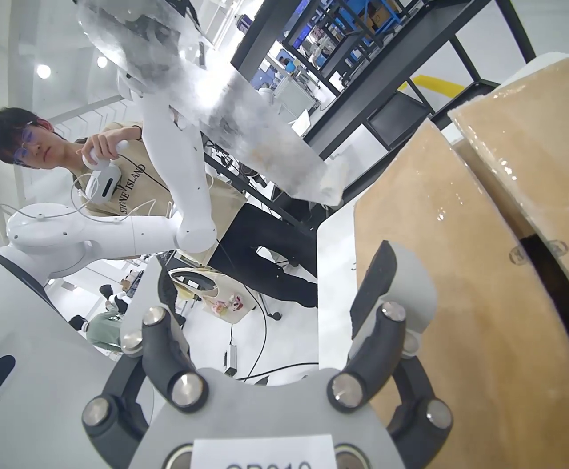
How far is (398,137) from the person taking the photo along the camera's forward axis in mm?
1386

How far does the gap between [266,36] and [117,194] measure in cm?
73.0

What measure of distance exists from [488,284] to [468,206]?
48 mm

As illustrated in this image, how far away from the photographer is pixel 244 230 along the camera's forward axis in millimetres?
923

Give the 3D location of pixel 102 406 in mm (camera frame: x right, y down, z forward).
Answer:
(-51, 48, 63)

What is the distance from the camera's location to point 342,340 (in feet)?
1.215

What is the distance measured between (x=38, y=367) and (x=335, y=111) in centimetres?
101.1

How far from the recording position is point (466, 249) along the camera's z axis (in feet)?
0.359

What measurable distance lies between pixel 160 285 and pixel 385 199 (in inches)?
7.59

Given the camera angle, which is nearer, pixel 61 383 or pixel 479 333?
pixel 479 333

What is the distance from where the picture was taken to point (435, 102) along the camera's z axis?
137.5cm

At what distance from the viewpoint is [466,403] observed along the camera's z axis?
8.3cm

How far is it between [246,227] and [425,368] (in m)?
0.850

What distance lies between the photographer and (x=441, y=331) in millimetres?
106

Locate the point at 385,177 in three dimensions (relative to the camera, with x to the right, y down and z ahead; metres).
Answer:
(0.111, -0.064, 0.207)

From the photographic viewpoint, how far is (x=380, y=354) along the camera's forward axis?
0.213 ft

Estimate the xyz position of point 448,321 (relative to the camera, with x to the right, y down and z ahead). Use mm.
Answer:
(88, 39, 104)

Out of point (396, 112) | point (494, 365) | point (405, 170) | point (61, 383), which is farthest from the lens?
point (396, 112)

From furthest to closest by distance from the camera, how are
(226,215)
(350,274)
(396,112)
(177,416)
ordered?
(396,112) → (226,215) → (350,274) → (177,416)

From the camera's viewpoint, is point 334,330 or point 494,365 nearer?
point 494,365

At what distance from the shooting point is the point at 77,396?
0.316 meters

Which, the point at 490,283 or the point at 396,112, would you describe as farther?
the point at 396,112

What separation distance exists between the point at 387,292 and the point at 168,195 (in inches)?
36.91
